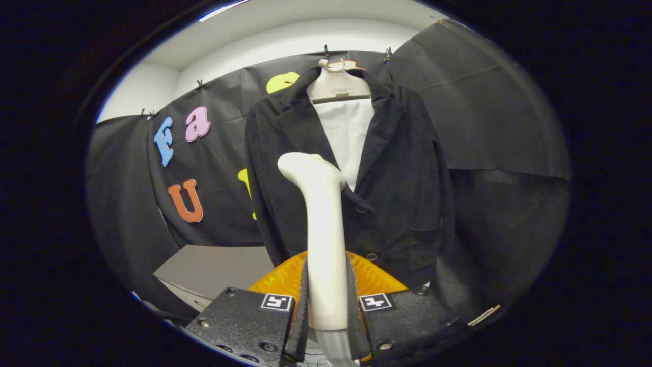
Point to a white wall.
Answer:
(285, 46)

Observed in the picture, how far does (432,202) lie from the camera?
0.994 feet

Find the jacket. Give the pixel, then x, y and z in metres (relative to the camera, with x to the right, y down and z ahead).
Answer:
(397,168), at (0.128, -0.039, 0.295)

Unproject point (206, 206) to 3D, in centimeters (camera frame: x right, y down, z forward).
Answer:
(-69.7, 13.3, 71.8)

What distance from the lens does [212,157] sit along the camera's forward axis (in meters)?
0.669

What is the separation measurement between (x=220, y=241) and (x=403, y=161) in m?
1.035

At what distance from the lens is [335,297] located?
0.088m

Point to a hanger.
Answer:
(338,84)

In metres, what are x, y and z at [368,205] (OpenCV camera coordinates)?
(0.068, 0.040, 0.286)

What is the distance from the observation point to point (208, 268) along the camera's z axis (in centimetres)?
35.0

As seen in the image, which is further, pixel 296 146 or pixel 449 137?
pixel 449 137

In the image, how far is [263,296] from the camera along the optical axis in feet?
0.200

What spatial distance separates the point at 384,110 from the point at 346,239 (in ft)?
0.945

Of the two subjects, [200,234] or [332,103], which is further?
[200,234]

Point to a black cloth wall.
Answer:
(484, 127)

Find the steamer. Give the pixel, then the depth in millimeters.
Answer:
(321, 224), 128 millimeters

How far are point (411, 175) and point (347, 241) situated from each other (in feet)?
0.631

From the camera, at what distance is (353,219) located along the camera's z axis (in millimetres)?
277

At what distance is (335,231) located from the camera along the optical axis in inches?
4.97

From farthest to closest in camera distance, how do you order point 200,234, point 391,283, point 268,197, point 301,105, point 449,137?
point 200,234, point 449,137, point 268,197, point 301,105, point 391,283

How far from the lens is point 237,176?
717mm

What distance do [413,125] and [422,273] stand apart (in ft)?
1.282
